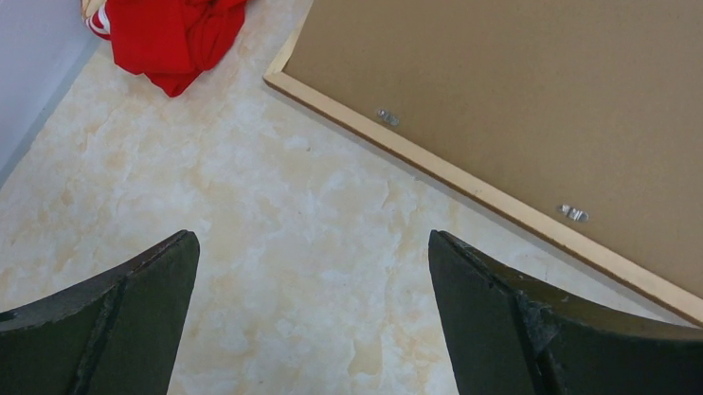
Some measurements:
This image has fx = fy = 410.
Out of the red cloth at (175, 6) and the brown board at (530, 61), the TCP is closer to the brown board.
